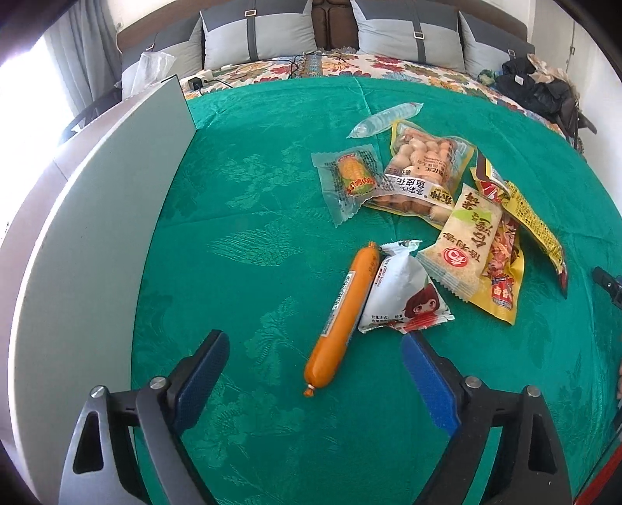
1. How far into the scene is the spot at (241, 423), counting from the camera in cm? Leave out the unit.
11.3
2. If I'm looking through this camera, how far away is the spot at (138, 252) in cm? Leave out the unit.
15.5
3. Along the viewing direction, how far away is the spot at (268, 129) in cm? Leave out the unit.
25.6
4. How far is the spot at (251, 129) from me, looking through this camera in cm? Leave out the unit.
25.9
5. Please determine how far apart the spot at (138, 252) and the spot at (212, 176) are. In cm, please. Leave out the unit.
10.9
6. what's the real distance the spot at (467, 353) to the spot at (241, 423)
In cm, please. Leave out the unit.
14.4
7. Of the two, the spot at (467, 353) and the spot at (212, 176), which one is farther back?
spot at (212, 176)
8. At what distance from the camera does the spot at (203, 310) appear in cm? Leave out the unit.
14.9
